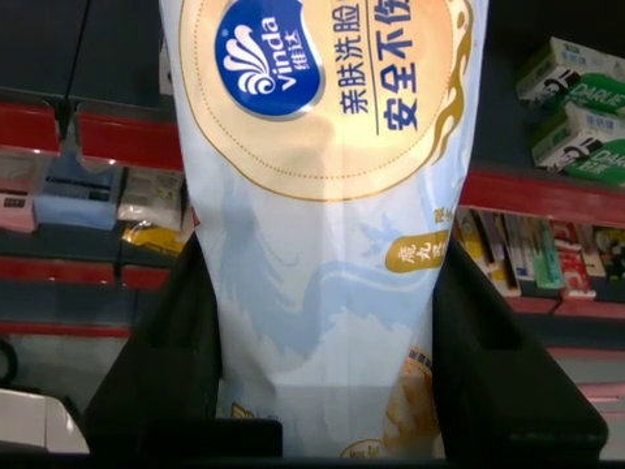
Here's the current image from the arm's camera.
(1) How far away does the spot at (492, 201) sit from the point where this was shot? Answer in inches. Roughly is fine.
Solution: 17 in
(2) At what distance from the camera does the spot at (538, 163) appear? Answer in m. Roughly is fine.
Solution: 0.43 m
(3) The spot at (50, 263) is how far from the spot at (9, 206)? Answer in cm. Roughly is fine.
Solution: 11 cm
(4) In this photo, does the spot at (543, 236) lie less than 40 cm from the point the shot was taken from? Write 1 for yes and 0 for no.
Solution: 0
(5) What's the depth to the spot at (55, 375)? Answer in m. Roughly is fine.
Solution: 1.00 m
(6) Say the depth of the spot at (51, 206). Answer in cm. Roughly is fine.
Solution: 64 cm
